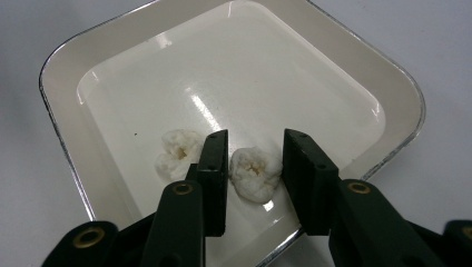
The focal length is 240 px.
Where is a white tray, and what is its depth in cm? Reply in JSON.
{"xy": [253, 68], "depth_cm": 14.2}
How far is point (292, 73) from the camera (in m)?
0.14
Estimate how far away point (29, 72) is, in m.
0.15
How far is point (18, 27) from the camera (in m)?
0.17
